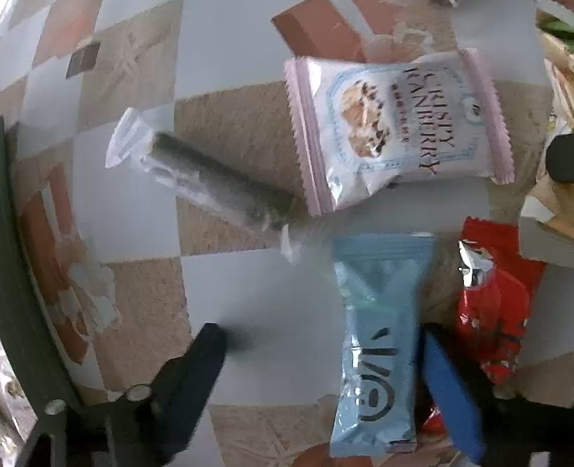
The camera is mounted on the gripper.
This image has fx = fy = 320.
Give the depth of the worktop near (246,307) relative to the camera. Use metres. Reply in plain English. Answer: The camera sees the worktop near (246,307) at a depth of 0.107 m.
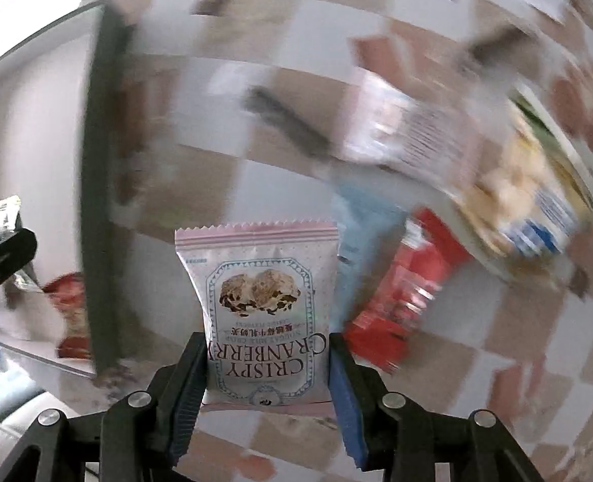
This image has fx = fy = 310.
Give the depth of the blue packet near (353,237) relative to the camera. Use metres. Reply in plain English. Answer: The camera sees the blue packet near (353,237) at a depth of 0.178 m.
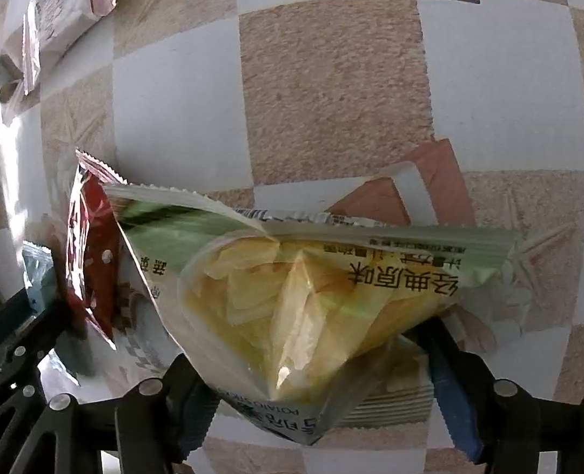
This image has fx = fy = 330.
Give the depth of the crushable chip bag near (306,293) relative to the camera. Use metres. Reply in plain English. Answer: The camera sees the crushable chip bag near (306,293) at a depth of 0.074 m.
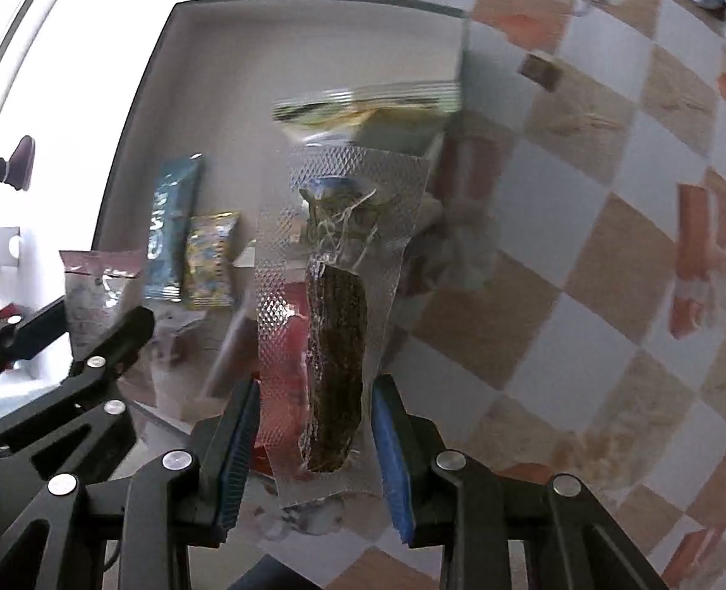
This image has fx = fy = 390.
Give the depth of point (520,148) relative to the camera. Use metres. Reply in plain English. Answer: The camera sees point (520,148) at a depth of 0.217 m.
